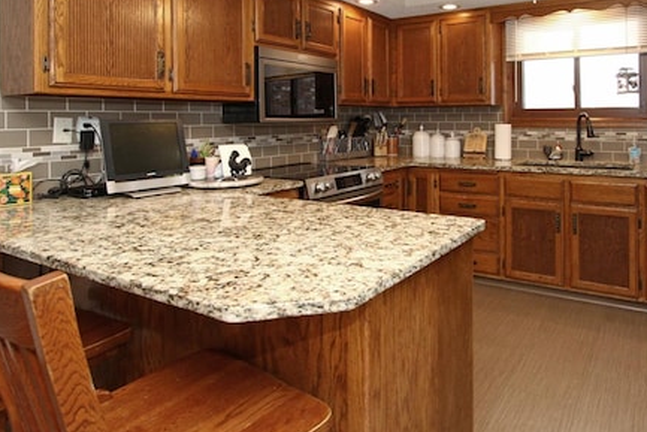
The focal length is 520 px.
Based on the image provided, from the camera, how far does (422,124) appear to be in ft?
15.1

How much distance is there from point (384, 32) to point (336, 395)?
3.69 m

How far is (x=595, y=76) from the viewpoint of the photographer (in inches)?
146

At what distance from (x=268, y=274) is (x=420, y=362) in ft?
1.75

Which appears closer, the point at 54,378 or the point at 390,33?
the point at 54,378

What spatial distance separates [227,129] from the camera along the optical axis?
11.1ft

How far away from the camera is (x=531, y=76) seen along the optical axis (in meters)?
3.99

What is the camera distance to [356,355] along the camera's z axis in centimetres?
117

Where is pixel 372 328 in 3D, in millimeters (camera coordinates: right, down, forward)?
(114, 250, 1176)

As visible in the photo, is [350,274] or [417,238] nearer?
[350,274]

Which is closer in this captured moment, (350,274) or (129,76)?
(350,274)

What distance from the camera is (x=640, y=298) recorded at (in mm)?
3165

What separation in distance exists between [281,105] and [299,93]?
0.19 meters

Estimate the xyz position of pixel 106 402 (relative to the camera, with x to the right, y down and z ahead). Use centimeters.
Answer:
(-47, 41, 121)

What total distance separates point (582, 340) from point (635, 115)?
71.1 inches

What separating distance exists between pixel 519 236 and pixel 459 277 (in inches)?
86.7

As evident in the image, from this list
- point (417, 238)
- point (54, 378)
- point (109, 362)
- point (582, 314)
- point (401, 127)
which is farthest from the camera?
point (401, 127)

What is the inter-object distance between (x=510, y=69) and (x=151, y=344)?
3503 mm

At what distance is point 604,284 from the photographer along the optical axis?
10.8 ft

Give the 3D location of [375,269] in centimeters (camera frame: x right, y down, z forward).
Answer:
(12, 12, 114)

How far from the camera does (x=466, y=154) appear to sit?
14.2 ft

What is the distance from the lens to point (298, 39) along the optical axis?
3375mm

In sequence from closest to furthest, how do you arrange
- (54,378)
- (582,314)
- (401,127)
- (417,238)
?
(54,378) < (417,238) < (582,314) < (401,127)
